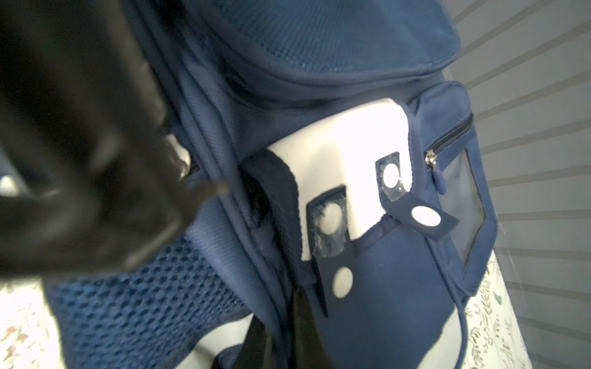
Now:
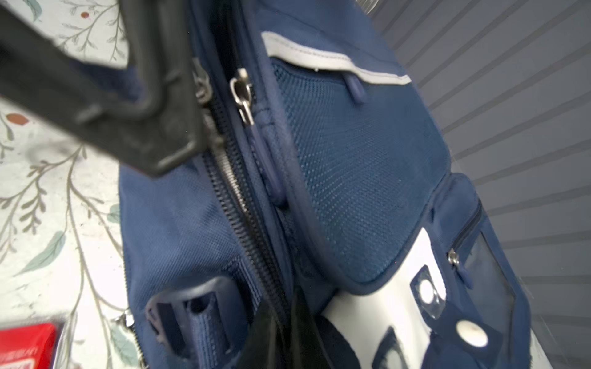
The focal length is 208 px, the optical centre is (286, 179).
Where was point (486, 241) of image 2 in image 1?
[469, 159]
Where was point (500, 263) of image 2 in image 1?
[479, 187]
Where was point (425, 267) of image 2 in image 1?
[396, 153]
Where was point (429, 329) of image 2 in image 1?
[384, 211]
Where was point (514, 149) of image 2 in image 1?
[524, 79]
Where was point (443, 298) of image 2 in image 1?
[407, 189]
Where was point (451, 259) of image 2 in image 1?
[428, 159]
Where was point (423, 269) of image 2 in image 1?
[393, 154]
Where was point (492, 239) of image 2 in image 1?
[477, 163]
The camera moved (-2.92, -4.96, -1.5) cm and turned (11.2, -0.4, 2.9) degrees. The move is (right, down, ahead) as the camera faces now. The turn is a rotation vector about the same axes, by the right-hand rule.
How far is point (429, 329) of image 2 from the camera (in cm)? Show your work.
Same point in image 1: (384, 211)
Lens distortion: small, but non-square pixels can throw off triangulation
Estimated depth: about 12.9 cm
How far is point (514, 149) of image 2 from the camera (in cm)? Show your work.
Same point in image 1: (524, 79)
Lens distortion: small, but non-square pixels can throw off triangulation
Estimated depth: about 35.4 cm
